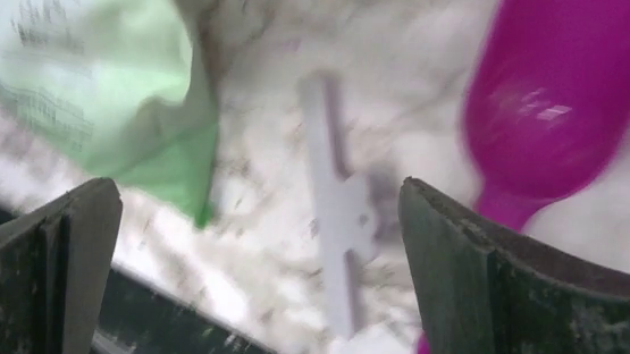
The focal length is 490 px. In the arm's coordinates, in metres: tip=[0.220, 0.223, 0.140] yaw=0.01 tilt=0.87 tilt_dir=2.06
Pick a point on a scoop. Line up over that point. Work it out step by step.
Scoop: at (588, 17)
Spot straight below the gripper: (380, 137)
Error right in the image: about 0.088 m
Error up in the image: about 0.053 m
Image right, in the arm's axes = (cos(yaw), sin(yaw)) = (cos(0.01), sin(0.01)) = (1.000, 0.010)
Image up, in the arm's axes = (-sin(yaw), cos(yaw)) = (-0.010, 1.000)
Move = error right * image right + error up * image up = 0.088 * (1.000, 0.010) + 0.053 * (-0.010, 1.000) = (0.087, 0.054) m
Goal = tip + move = (0.220, 0.223) + (0.087, 0.054) = (0.307, 0.277) m
Distance to move = sqrt(0.087^2 + 0.054^2) = 0.102 m
Lined up before the move (within 0.02 m)? 0.102 >= 0.02, so no
